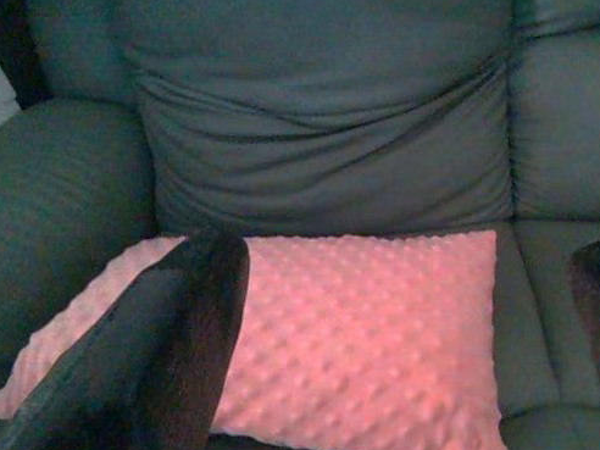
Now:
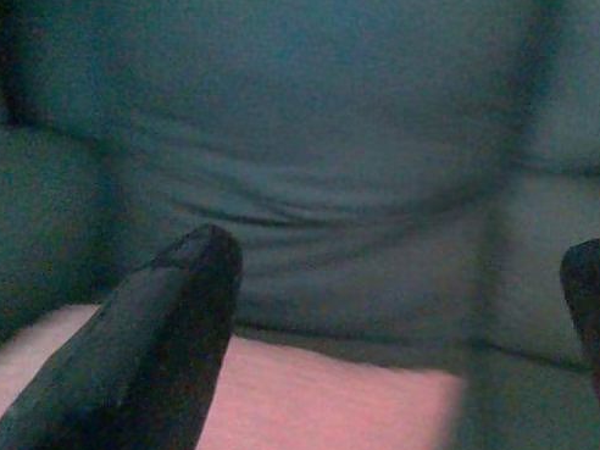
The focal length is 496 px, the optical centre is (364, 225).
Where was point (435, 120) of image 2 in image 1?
[432, 0]
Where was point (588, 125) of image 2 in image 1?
out of view
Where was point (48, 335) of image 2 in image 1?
[120, 265]
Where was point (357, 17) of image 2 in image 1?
out of view
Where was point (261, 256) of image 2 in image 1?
[292, 170]
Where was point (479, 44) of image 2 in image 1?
out of view
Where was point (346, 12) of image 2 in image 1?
out of view
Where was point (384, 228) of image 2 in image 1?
[402, 120]
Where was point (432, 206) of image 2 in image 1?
[444, 90]
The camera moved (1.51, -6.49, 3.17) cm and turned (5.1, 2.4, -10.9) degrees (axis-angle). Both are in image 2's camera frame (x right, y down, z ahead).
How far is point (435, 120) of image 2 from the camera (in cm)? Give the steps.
In image 1: (432, 0)
Lens distortion: small
With the camera's turn undone = (432, 0) rotated by (-5.1, -2.4, 10.9) degrees = (445, 66)
Disparity in y = 66 - 120 = -54 px
Pixels from centre = 66 - 225 = -159 px
Depth = (focal length * move down - pixels from centre * move ahead) / disparity = (496 * (-6.49) - (-159) * 3.17) / (-54) = (-3219.04 - (-504.03)) / (-54) = -2715.01 / (-54) = 50.3 cm
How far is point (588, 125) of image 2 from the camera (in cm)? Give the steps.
In image 1: out of view, so can't triangulate
Depth ≈ 52.9 cm
